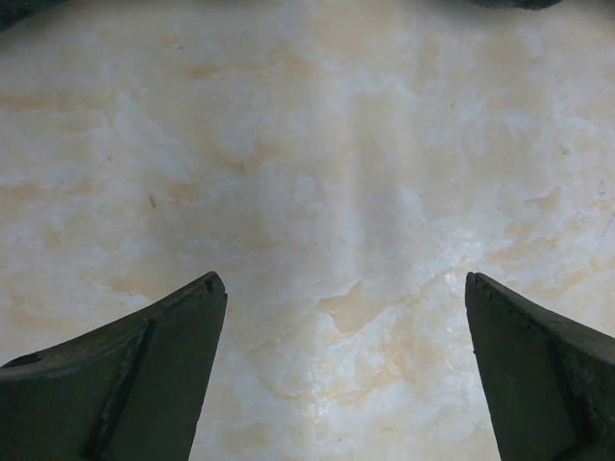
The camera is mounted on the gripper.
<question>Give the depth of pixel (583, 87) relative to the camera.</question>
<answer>262 mm</answer>
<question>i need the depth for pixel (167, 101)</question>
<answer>250 mm</answer>
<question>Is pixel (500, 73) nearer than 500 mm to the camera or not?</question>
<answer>yes</answer>
